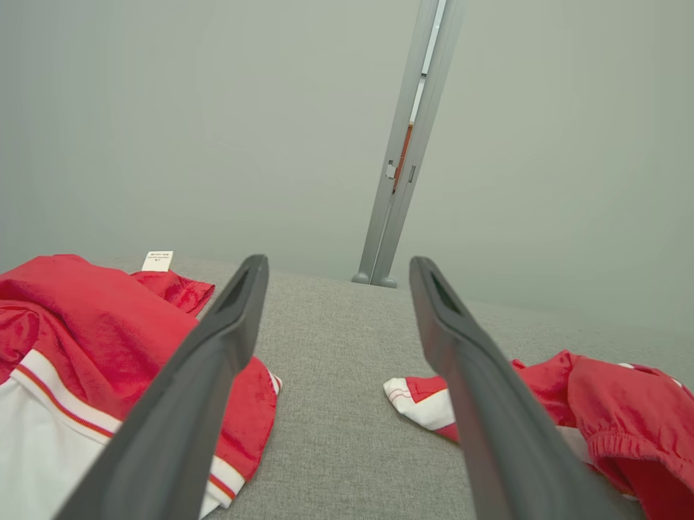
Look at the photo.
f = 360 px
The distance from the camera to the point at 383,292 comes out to 50.6 cm.
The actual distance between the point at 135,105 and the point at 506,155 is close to 74.8 cm.
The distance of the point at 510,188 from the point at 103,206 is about 87.5 cm.
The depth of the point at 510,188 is 76.6 cm.
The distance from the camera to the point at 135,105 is 64.7 cm.
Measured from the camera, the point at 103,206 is 72.3 cm away.
